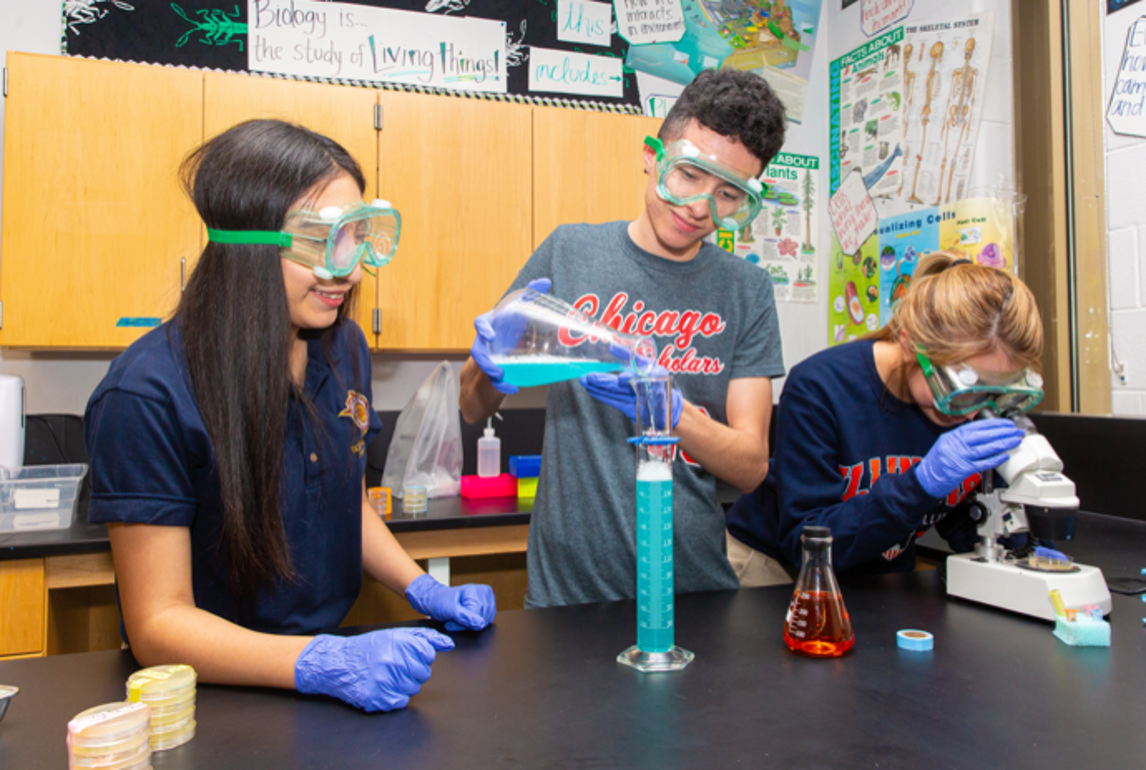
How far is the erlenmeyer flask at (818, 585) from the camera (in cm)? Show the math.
Endpoints: (819, 525), (818, 656)
True span ~ 17.7 cm
Apparent span = sqrt((819 - 818)**2 + (656 - 525)**2) = 131 px
Focal length ~ 740 px
Distance = focal length * true span / apparent span = 740 * 17.7 / 131 = 100.0 cm
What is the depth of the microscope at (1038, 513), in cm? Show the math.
Endpoints: (1026, 417), (1026, 615)
True span ~ 31.6 cm
Apparent span = 615 - 417 = 198 px
Distance = focal length * true span / apparent span = 740 * 31.6 / 198 = 118.1 cm
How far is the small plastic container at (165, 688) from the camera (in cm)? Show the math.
Endpoints: (126, 690), (196, 681)
True span ~ 7.2 cm
Apparent span = sqrt((196 - 126)**2 + (690 - 681)**2) = 71 px
Distance = focal length * true span / apparent span = 740 * 7.2 / 71 = 75.0 cm
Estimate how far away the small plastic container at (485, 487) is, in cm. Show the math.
Endpoints: (460, 487), (517, 484)
True span ~ 19.8 cm
Apparent span = sqrt((517 - 460)**2 + (487 - 484)**2) = 57 px
Distance = focal length * true span / apparent span = 740 * 19.8 / 57 = 257.1 cm
